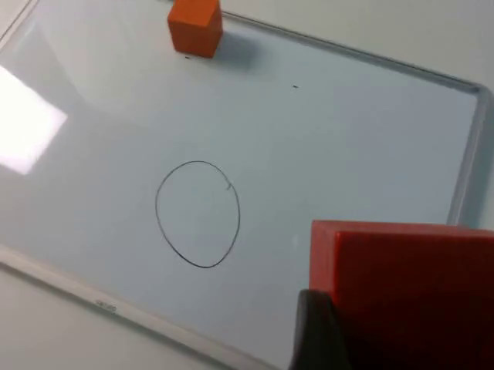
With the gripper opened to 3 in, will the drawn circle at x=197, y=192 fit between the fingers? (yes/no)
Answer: No.
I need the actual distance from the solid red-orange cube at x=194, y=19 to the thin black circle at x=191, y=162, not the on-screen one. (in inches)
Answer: 6.4
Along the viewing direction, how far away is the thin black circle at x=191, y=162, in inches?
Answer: 20.4
